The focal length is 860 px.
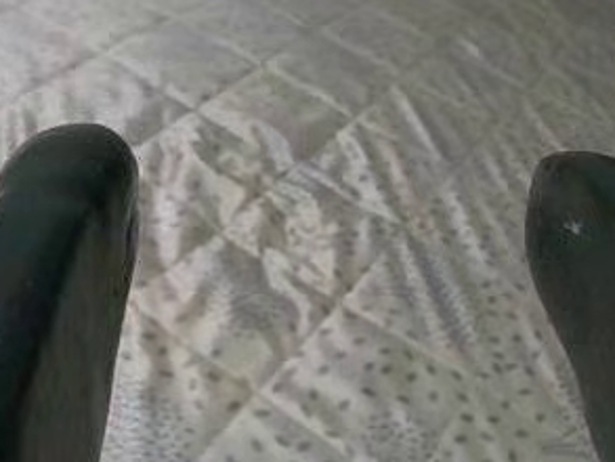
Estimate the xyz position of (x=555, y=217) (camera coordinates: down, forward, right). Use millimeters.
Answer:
(-2, 101, 29)

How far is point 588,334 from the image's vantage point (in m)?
0.095

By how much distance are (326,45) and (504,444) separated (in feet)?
1.357

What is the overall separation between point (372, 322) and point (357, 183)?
13.6 centimetres

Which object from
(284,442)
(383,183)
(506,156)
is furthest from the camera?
(506,156)

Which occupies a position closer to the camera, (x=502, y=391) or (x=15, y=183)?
(x=15, y=183)

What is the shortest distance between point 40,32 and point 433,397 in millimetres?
427

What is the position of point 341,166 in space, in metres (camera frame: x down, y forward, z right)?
(-0.050, 0.666, 0.026)

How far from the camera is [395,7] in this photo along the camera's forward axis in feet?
2.896

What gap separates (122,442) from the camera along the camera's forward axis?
0.457 m

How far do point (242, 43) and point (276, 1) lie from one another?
0.093 meters

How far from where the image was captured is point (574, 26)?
3.169 ft

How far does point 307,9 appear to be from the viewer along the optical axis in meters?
0.829

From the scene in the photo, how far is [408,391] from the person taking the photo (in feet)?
1.734

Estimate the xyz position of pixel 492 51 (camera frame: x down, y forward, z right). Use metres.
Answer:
(-0.186, 0.870, 0.192)

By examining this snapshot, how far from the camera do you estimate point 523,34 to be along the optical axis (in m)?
0.918

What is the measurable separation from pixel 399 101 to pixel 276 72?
114mm

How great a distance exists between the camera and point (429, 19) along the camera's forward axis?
883 millimetres

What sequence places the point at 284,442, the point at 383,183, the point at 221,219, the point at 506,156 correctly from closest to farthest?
the point at 284,442
the point at 221,219
the point at 383,183
the point at 506,156

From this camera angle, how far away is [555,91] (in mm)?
844

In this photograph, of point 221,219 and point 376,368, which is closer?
point 376,368

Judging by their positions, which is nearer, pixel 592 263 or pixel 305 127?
pixel 592 263
